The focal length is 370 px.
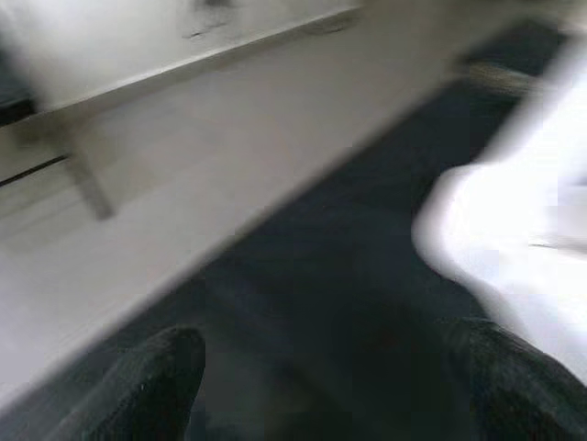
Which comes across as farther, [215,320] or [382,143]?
[382,143]

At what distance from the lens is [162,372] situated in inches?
2.97

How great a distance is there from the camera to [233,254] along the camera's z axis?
19.8cm

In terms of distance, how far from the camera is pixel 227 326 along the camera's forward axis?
0.558 feet

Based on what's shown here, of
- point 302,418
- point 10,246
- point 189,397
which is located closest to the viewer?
point 189,397

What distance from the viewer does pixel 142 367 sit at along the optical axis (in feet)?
0.238

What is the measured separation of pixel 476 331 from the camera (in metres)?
0.086

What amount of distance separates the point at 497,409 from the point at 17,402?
0.183 meters

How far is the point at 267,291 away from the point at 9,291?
0.988 m

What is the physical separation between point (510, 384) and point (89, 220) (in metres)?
1.042

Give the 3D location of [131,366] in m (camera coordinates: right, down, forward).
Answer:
(-0.032, 0.029, 0.072)

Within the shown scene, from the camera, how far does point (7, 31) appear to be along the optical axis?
2.886ft

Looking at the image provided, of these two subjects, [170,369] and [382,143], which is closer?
[170,369]

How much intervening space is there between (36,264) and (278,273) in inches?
38.45

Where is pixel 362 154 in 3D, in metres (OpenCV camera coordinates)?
(0.046, -0.043, 0.248)

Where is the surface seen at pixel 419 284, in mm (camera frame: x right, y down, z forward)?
(65, 34, 192)

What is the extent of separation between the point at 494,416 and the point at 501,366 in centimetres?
1.2

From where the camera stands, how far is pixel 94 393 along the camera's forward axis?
65 millimetres

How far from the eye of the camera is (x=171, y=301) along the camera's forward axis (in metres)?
0.181

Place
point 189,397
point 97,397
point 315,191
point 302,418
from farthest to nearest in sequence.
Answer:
1. point 315,191
2. point 302,418
3. point 189,397
4. point 97,397

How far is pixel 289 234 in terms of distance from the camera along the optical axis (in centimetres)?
20.5

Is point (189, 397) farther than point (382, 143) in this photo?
No

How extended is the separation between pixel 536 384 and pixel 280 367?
0.362 ft
